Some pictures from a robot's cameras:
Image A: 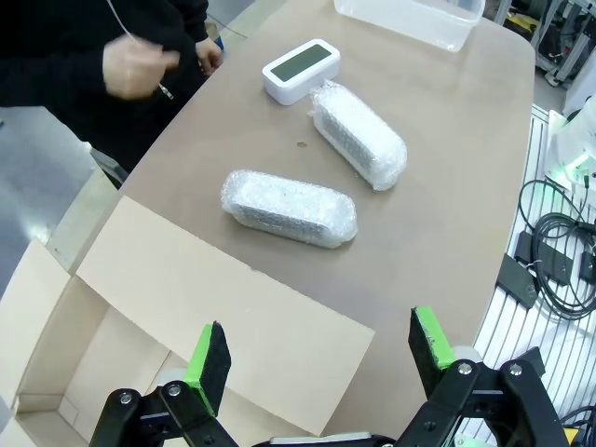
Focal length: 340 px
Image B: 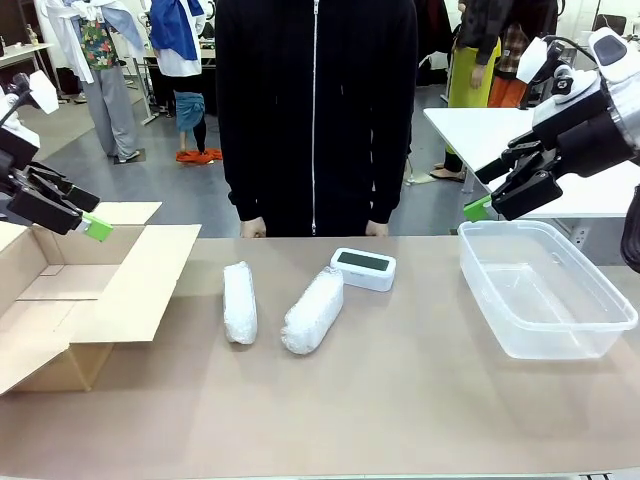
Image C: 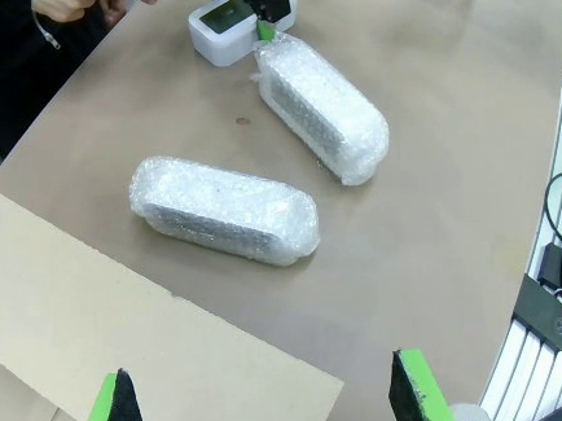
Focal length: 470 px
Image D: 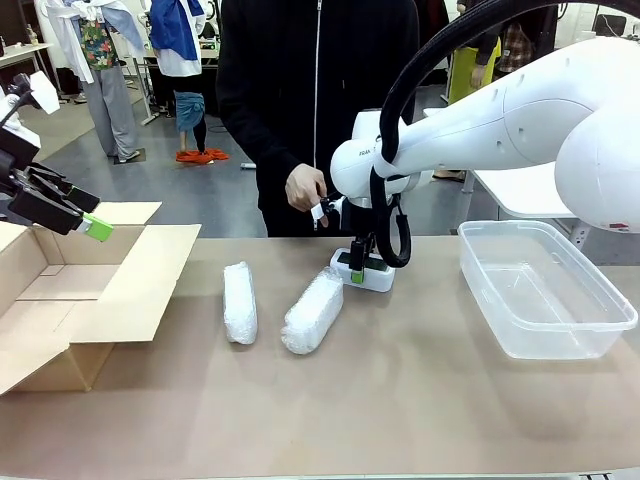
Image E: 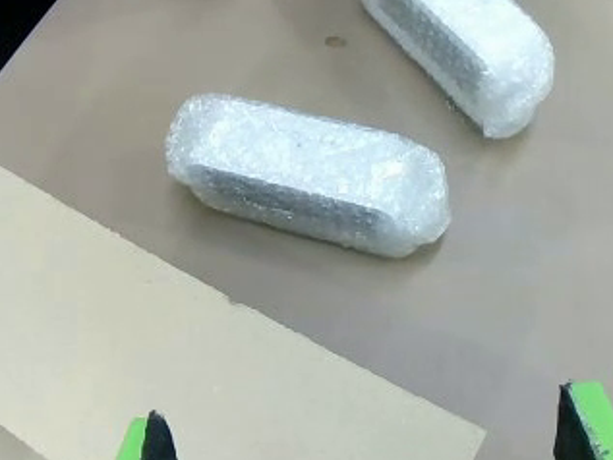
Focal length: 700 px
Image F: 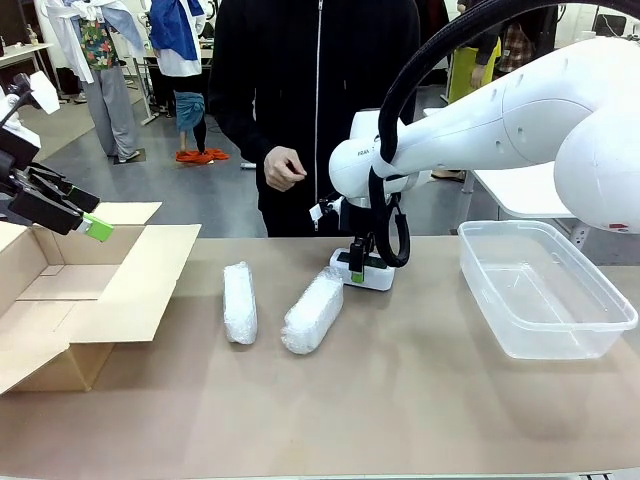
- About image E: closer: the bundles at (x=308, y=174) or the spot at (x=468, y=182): The bundles at (x=308, y=174)
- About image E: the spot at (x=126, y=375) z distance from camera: 34.0 cm
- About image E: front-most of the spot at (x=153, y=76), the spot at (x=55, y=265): The spot at (x=55, y=265)
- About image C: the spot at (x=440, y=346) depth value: 43.2 cm
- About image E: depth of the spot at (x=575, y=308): 43.8 cm
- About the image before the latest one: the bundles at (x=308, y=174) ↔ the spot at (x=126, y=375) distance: 15.2 cm
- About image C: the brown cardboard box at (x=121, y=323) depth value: 32.7 cm
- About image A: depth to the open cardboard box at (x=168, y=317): 33.4 cm
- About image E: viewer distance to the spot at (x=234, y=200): 44.3 cm
